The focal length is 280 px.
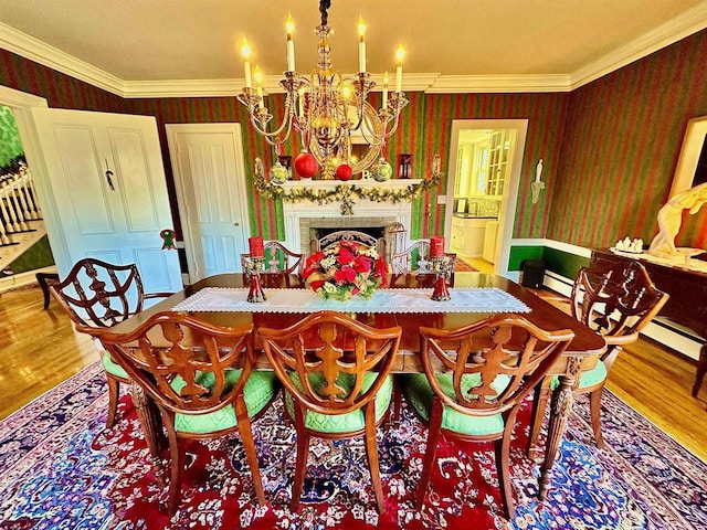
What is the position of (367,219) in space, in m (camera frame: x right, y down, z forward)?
(0.18, -0.61, 3.78)

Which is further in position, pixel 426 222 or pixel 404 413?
pixel 426 222

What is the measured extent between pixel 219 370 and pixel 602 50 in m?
4.16

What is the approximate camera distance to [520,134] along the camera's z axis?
360 cm

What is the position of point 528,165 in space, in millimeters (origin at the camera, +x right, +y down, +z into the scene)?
(2297, -1311, 3705)

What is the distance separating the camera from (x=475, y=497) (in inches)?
49.7

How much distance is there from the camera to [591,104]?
3180 millimetres

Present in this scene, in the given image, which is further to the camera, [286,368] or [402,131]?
[402,131]

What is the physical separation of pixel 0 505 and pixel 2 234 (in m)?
5.08

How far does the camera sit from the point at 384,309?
4.68 feet

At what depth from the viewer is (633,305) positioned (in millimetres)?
1408

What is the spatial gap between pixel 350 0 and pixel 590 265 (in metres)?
3.13

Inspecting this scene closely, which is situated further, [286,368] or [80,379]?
[80,379]

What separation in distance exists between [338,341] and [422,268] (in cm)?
125

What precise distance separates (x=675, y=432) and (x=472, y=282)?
1.32 metres

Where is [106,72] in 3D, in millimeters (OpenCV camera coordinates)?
(-2742, -2141, 3137)

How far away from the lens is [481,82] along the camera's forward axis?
135 inches

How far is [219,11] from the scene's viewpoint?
81.3 inches

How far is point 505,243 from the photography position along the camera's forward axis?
3.90m

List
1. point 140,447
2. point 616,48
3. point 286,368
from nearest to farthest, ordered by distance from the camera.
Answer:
point 286,368, point 140,447, point 616,48

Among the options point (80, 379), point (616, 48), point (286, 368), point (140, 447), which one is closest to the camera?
point (286, 368)

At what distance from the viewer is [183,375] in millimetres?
1021

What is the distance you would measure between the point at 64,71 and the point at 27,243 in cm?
330
